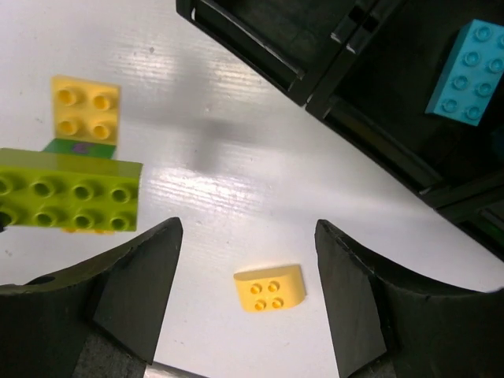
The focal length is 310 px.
- If you read the image row by row starting at the top edge, which of the lime brick at pixel [50, 189] or the cyan-blue brick at pixel [471, 74] comes up first?
= the cyan-blue brick
- If an editor dragged the two together until they overlapped, respecting occlusion by depth, which of the cyan-blue brick at pixel [471, 74] or the lime brick at pixel [50, 189] would get covered?
= the cyan-blue brick
- Answer false or true: the lime brick at pixel [50, 189] is to the right of the cyan-blue brick at pixel [471, 74].
= false
- If I stand where the camera is, which way do I move my hand to go from the lime brick at pixel [50, 189] to the cyan-blue brick at pixel [471, 74], right or left?
= right
- If a photographer sorted just the lime brick at pixel [50, 189] and the cyan-blue brick at pixel [471, 74] into near and far layers, would the lime brick at pixel [50, 189] go in the background or the foreground?
= the foreground
